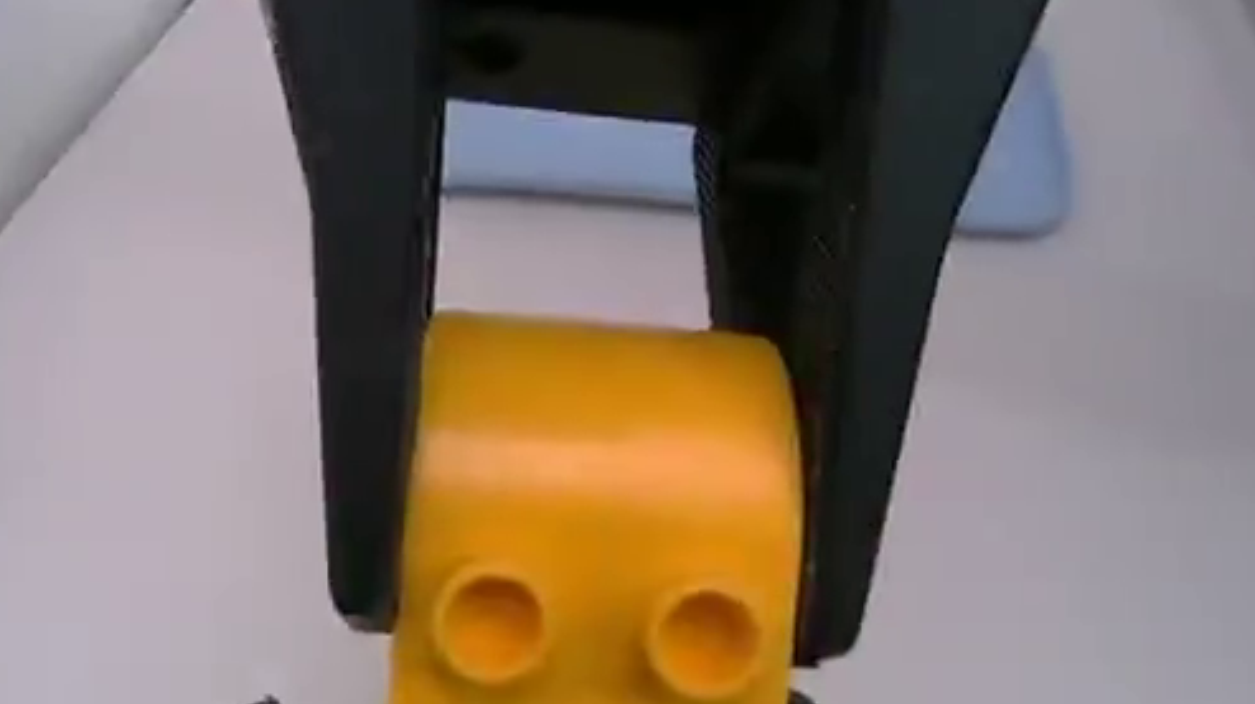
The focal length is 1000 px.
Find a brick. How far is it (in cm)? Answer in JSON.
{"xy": [590, 646], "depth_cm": 7.6}
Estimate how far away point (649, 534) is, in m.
0.076
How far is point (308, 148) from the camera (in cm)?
7.3
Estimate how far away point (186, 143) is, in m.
0.570
